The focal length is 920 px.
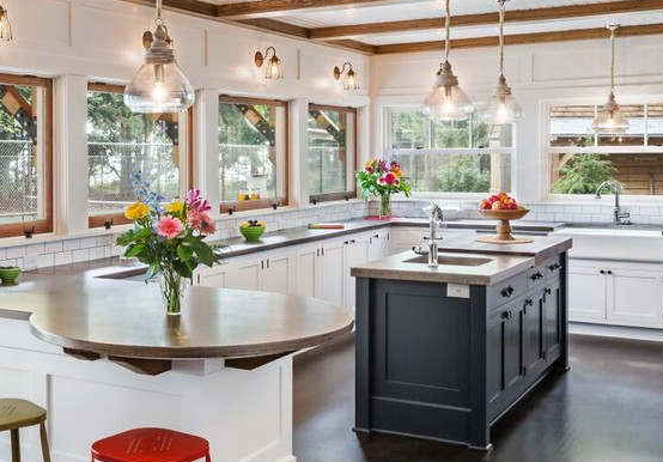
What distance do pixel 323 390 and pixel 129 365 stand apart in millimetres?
2957

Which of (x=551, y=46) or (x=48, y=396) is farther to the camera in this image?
(x=551, y=46)

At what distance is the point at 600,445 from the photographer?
507cm

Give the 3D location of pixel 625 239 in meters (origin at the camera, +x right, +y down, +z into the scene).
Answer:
(2.38, 0.07, 7.86)

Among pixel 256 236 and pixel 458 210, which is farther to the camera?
pixel 458 210

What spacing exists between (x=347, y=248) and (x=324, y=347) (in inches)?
38.4

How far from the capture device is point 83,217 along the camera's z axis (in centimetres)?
550

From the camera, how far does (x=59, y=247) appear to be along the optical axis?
5.32 meters

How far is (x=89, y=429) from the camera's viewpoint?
3707 mm

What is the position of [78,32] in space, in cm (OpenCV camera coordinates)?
(-149, -117, 531)

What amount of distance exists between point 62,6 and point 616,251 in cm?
498

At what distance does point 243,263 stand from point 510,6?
9.53 feet

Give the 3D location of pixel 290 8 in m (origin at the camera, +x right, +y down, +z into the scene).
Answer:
(-0.30, -1.58, 6.57)

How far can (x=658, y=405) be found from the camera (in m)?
5.93

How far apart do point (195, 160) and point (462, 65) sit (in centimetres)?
349

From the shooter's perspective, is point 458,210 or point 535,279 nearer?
point 535,279

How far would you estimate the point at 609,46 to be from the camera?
28.0 ft

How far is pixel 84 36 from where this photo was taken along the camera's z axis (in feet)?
17.6

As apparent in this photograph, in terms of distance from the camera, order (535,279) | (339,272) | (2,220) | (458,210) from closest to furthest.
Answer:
(2,220), (535,279), (339,272), (458,210)

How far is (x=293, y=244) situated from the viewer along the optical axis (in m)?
6.95

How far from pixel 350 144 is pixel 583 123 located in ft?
7.18

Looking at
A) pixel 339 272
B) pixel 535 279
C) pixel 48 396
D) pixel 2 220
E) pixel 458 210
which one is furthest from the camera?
pixel 458 210

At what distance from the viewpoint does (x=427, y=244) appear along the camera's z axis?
5.83 meters
